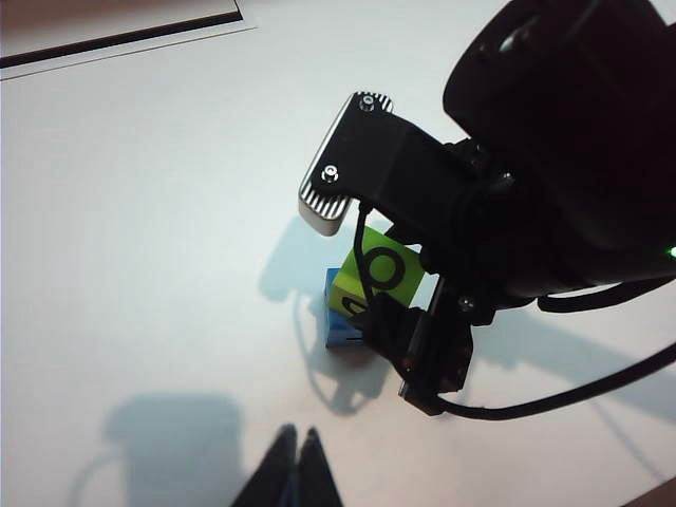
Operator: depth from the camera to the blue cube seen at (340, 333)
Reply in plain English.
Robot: From where the picture was taken, the blue cube seen at (340, 333) is about 0.360 metres away.
